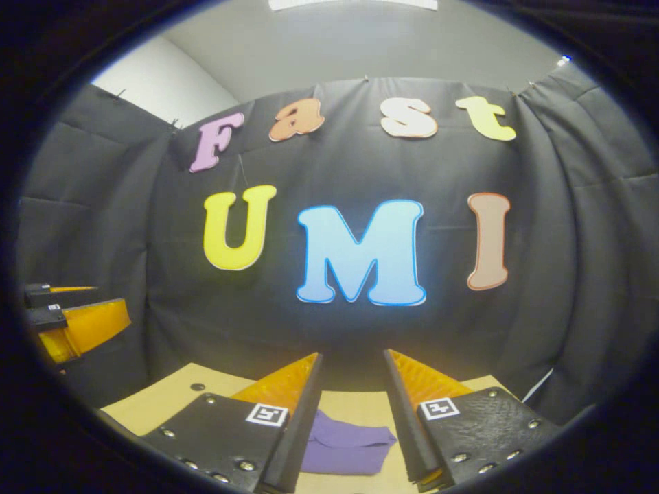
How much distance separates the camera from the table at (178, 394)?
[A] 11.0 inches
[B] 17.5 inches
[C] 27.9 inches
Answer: B
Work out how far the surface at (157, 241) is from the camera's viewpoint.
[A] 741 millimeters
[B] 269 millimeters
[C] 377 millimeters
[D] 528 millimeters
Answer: A
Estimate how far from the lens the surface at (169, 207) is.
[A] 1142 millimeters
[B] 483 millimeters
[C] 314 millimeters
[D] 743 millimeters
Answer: D
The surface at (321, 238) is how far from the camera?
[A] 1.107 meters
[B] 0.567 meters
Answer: B
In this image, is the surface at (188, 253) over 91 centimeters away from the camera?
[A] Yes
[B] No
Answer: B
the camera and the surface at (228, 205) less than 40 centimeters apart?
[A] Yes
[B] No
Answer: B
